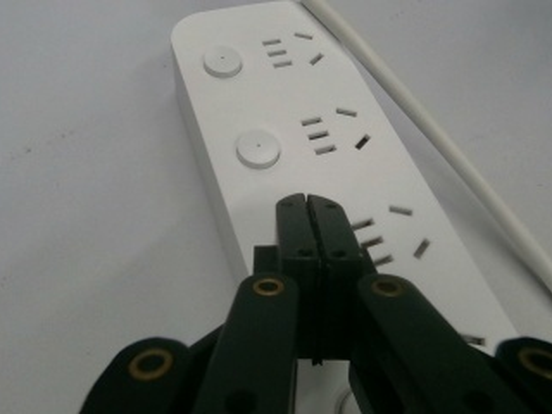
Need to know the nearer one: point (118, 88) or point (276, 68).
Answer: point (276, 68)
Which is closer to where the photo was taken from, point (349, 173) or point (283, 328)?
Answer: point (283, 328)
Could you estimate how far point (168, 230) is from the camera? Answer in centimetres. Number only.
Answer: 14
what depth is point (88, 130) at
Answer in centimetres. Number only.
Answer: 16
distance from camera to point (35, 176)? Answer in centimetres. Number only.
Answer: 14
